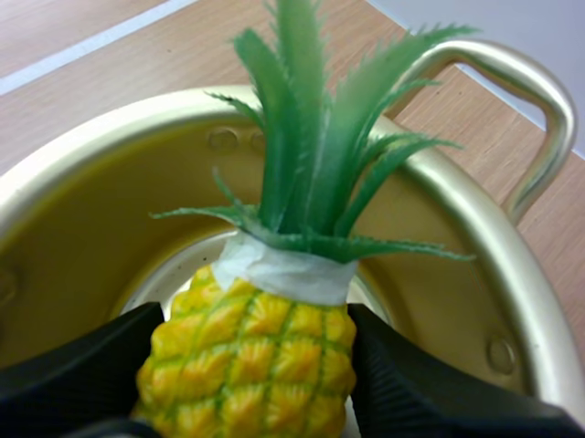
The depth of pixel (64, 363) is 7.3 centimetres.
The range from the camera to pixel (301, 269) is 8.6 centimetres.
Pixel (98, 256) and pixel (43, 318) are 2.8 centimetres apart.
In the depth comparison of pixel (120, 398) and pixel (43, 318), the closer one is pixel (120, 398).
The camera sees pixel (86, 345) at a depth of 8.2 centimetres.
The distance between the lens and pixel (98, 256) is 13.9 centimetres.
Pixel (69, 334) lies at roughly 13.4 centimetres from the camera.
